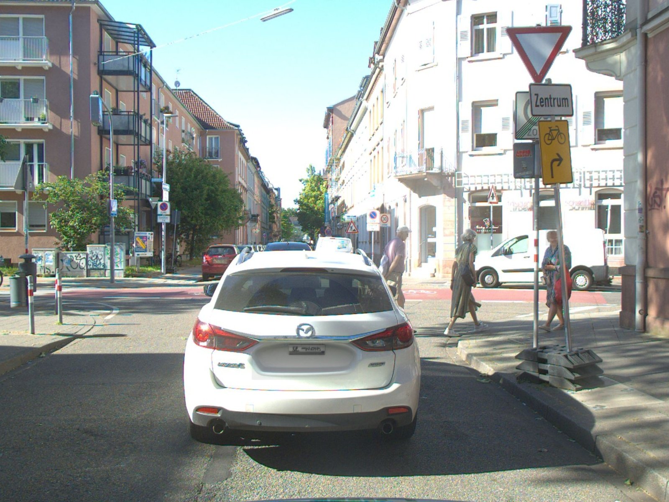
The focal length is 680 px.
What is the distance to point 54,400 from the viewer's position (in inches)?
268

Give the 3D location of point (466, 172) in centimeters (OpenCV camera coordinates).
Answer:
(555, -316, 2841)

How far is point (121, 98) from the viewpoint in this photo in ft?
122

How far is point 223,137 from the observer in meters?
67.8

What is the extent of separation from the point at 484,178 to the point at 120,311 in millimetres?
18014

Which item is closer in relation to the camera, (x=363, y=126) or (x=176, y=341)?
(x=176, y=341)

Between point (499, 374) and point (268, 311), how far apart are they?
4.24 m

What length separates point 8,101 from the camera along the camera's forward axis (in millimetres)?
31556

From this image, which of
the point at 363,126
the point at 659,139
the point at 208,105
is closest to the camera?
the point at 659,139

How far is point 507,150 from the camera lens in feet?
91.4

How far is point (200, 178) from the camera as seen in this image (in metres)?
42.7

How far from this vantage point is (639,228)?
1014 centimetres

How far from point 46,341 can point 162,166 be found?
112ft

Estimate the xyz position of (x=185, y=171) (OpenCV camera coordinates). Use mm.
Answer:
(-9400, -4774, 42426)

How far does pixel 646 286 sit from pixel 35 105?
97.9 ft

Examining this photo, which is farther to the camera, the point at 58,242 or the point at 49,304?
the point at 58,242

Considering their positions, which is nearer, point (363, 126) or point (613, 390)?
point (613, 390)

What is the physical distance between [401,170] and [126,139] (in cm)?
1734

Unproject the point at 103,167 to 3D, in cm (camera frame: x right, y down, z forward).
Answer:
(-1155, -398, 3367)

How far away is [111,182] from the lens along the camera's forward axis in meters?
29.2

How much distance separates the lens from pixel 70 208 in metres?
29.5

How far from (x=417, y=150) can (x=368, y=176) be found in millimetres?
19783

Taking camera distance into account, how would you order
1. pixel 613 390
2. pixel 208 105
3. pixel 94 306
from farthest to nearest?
pixel 208 105, pixel 94 306, pixel 613 390
